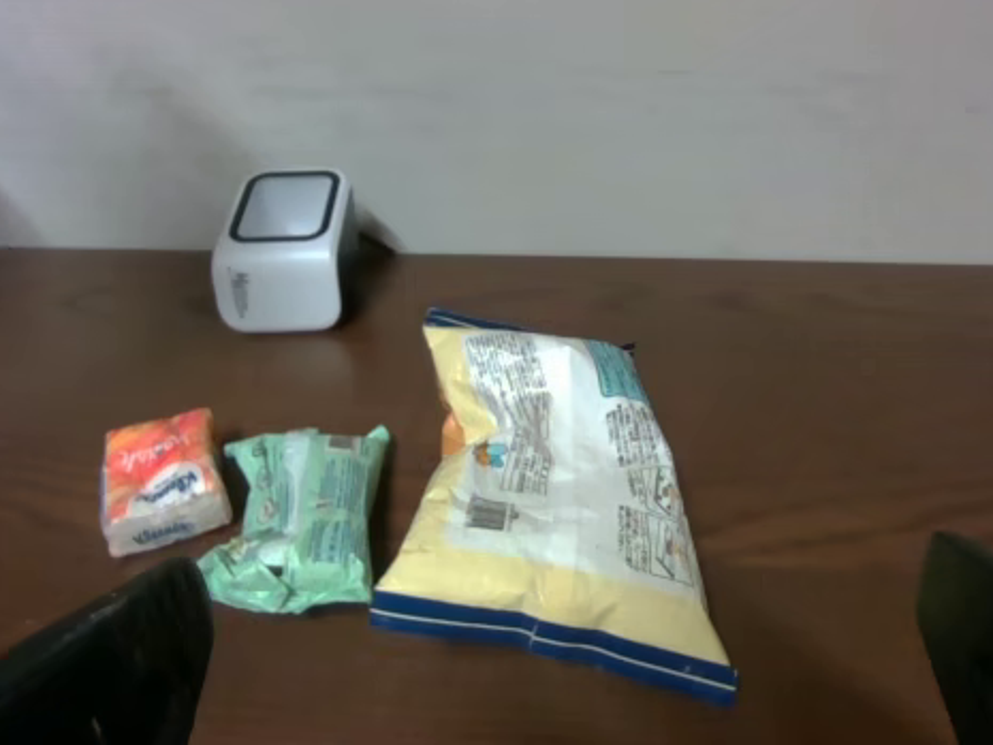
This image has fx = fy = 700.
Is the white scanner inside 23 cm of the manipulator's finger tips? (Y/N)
N.
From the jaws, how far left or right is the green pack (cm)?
Left 10.4 cm.
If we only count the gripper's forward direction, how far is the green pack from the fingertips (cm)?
About 14.4 cm.
